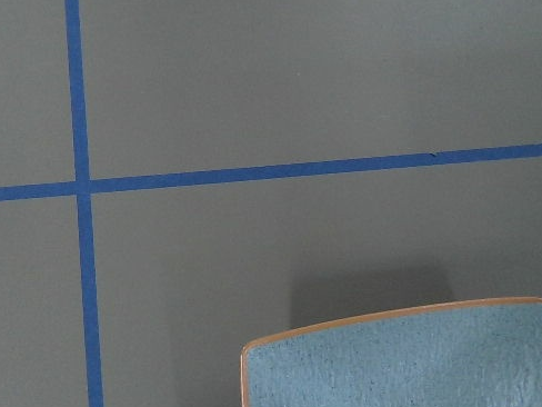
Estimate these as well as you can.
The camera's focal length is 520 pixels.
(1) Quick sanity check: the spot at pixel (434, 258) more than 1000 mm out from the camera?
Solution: no
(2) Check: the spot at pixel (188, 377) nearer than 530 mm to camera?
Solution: yes
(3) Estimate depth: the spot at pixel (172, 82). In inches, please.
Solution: About 16.4 in from the camera.
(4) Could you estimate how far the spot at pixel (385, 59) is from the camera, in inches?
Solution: 17.4 in, roughly.
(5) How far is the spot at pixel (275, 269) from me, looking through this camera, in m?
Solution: About 0.407 m.
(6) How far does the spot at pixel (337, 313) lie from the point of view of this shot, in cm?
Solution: Roughly 40.8 cm from the viewpoint.
